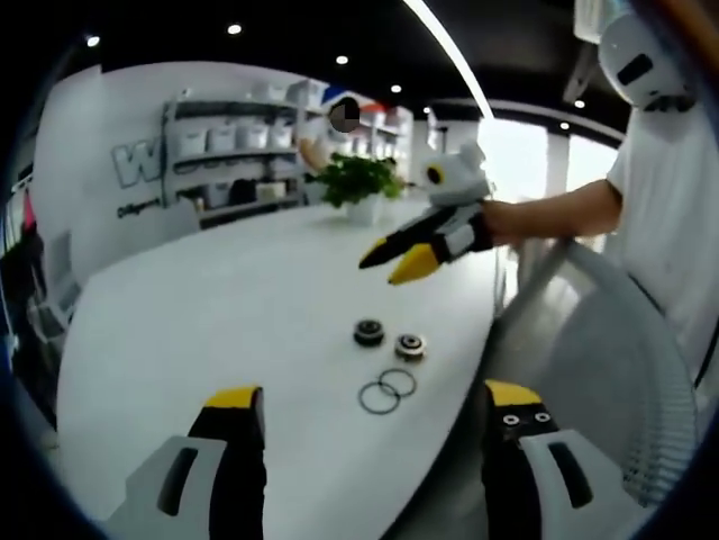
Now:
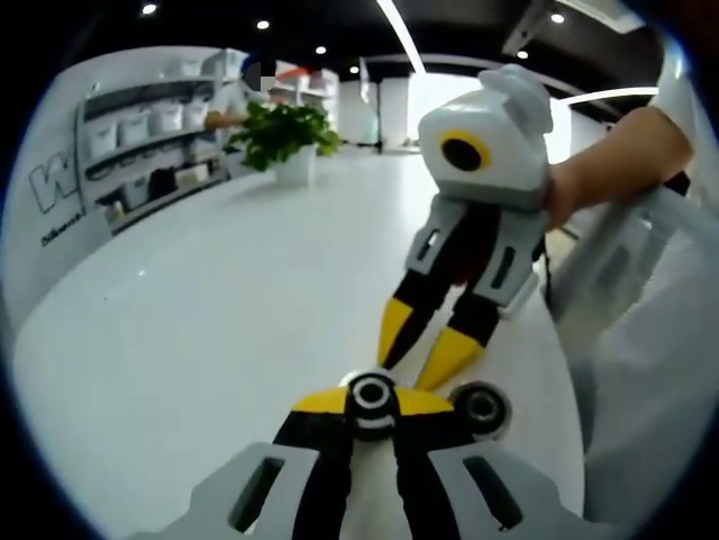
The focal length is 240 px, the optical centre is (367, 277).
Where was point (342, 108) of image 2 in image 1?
[414, 148]
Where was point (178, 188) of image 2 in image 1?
[257, 199]
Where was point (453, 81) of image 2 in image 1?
[518, 128]
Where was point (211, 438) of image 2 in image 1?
[295, 336]
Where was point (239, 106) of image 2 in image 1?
[323, 142]
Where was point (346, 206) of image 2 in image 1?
hidden
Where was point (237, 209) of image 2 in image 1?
[316, 235]
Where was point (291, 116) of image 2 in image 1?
[364, 168]
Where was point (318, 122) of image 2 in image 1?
[384, 176]
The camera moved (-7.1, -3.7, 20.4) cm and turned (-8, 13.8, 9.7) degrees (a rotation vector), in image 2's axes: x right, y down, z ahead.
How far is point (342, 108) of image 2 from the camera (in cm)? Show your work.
In image 1: (414, 148)
Lens distortion: too large to triangulate
Estimated depth ≈ 420.0 cm
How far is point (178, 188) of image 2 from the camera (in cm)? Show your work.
In image 1: (257, 199)
Lens distortion: too large to triangulate
Estimated depth ≈ 157.2 cm
